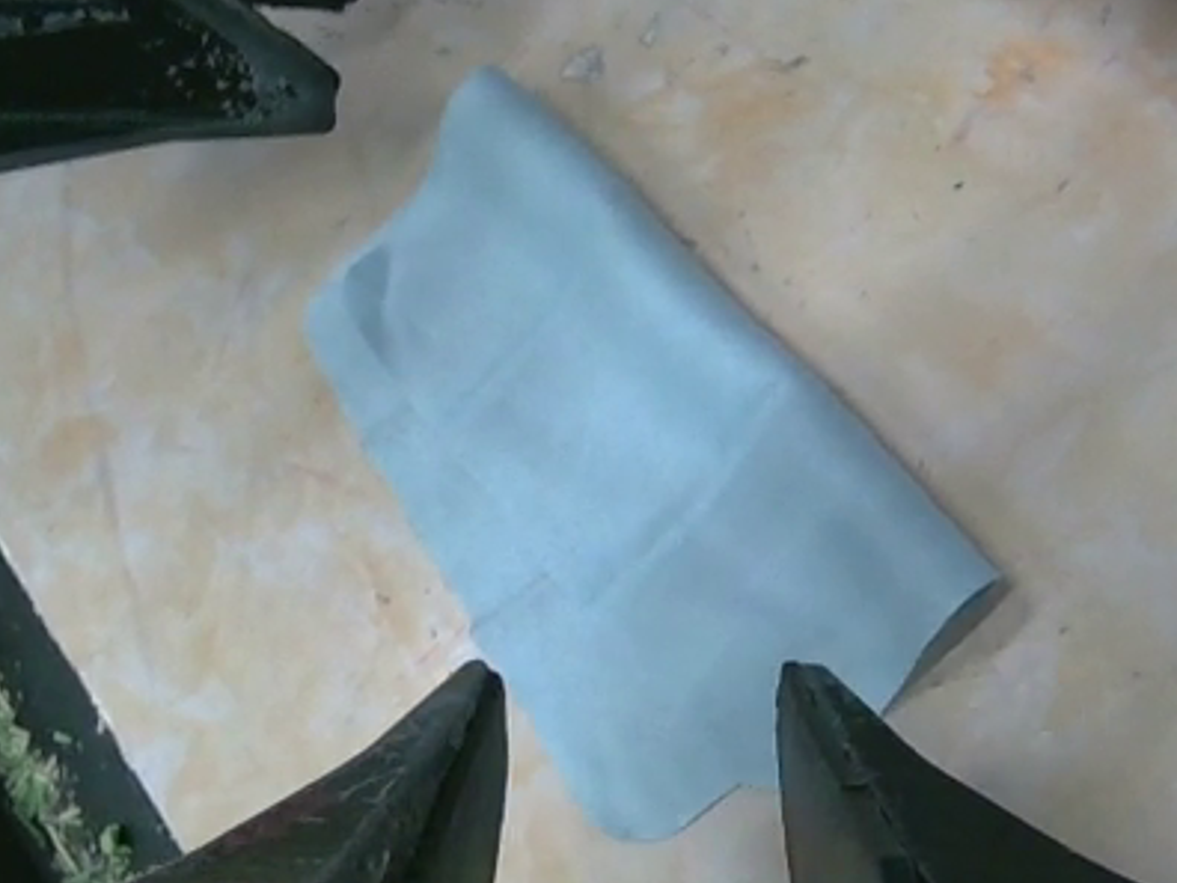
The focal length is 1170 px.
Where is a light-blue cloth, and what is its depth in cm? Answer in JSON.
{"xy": [661, 518], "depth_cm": 19.6}
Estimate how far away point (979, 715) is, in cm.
17.2
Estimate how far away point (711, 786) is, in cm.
18.5
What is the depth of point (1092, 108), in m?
0.19
